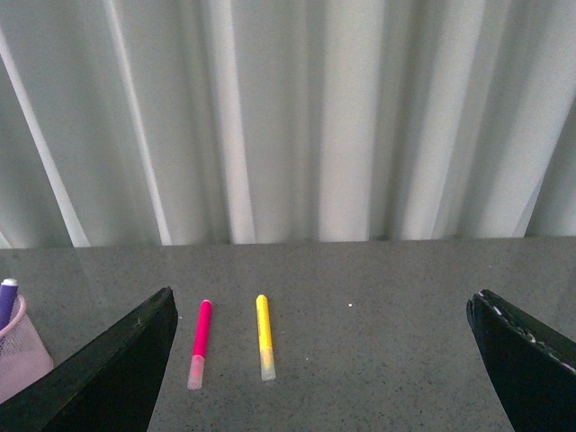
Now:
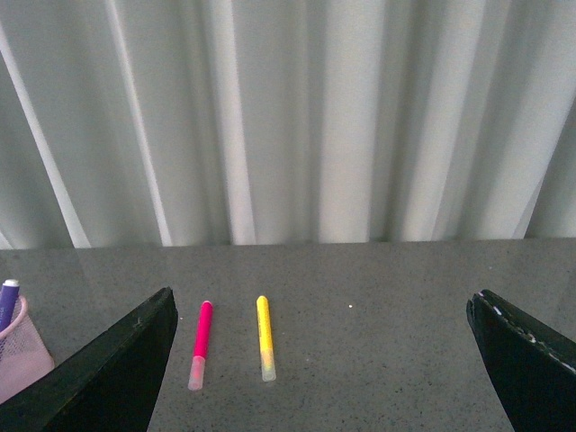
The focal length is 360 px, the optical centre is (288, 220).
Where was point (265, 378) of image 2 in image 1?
[264, 377]
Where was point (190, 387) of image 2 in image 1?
[189, 386]
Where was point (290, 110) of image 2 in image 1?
[289, 108]
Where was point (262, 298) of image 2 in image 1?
[261, 297]
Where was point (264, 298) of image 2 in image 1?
[263, 297]
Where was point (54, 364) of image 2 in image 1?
[53, 364]
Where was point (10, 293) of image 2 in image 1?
[8, 293]
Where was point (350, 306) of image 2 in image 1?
[350, 305]
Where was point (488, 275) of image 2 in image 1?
[488, 274]
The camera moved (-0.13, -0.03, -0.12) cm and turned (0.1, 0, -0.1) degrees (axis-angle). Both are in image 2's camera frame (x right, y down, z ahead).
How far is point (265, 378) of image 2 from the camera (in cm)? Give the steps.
In image 1: (264, 377)
Lens distortion: small
Corrected for the turn = (264, 377) rotated by (-0.1, 0, 0.1) degrees = (264, 378)
Disparity in x = 264 - 265 = -1 px, too small to triangulate
Depth by eye ≈ 41.1 cm
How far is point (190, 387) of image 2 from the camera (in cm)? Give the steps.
In image 1: (189, 386)
Lens distortion: small
Corrected for the turn = (189, 386) rotated by (-0.1, 0, 0.1) degrees = (189, 387)
Disparity in x = 189 - 190 = -1 px, too small to triangulate
Depth by eye ≈ 40.2 cm
